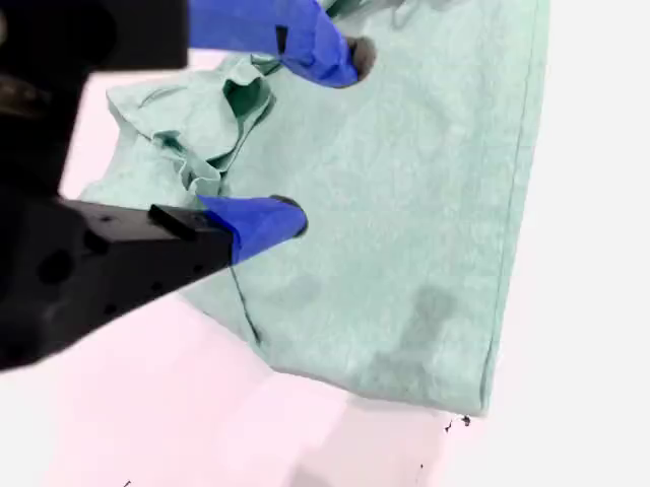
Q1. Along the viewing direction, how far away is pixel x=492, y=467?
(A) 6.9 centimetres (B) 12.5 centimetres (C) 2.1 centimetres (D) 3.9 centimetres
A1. (B)

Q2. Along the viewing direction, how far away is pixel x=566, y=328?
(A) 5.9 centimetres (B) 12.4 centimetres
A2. (B)

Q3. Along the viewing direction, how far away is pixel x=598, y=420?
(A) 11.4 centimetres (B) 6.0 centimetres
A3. (A)

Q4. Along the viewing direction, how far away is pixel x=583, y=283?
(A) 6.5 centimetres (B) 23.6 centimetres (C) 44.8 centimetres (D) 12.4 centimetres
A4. (D)

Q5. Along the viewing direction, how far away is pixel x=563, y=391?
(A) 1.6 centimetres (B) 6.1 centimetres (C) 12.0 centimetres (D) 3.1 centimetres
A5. (C)

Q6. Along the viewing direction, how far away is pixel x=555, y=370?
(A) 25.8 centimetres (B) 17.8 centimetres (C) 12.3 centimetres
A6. (C)

